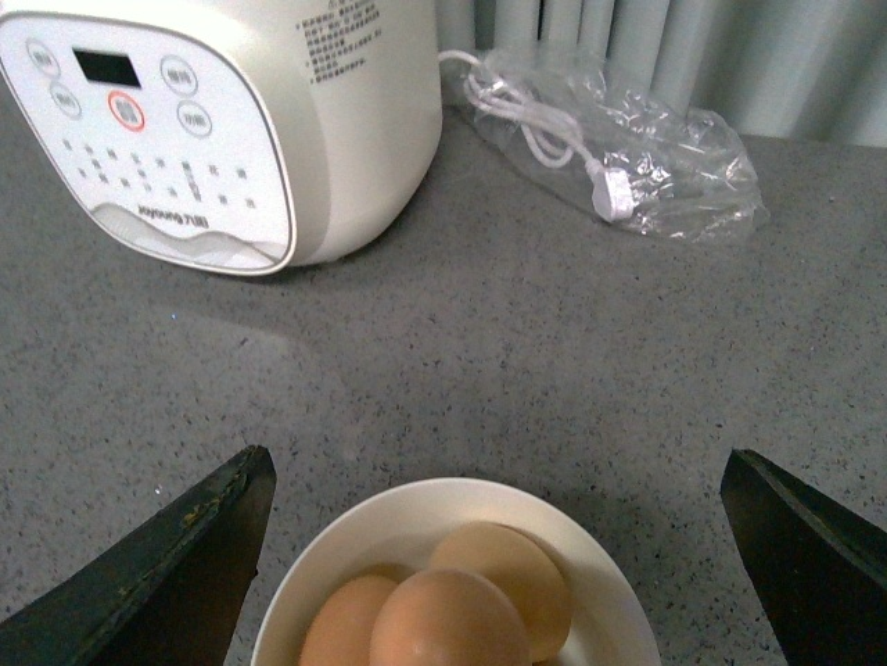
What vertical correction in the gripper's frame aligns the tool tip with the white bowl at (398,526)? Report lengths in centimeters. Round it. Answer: Move the gripper 9 centimeters down.
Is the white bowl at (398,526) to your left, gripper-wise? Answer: yes
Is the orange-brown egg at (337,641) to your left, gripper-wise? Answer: yes
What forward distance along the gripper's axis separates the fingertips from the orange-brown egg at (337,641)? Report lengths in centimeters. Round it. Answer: Roughly 2 centimeters.
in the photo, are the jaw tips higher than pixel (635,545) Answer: Yes.
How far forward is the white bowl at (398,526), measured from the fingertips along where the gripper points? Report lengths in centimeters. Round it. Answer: 6 centimeters or so.
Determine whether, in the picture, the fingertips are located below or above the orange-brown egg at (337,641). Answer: In the picture, the fingertips are above the orange-brown egg at (337,641).
